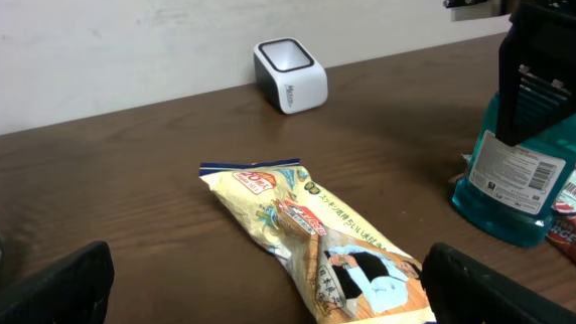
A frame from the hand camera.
[request] What forward distance along the gripper's axis separates the fingertips from the blue bottle at [510, 186]? (Unit: centimetres) A rough figure will do.
[reply] roughly 15 centimetres
[request] Say whether the arm needs to shift left or right to align with the blue bottle at [510, 186].
[reply] right
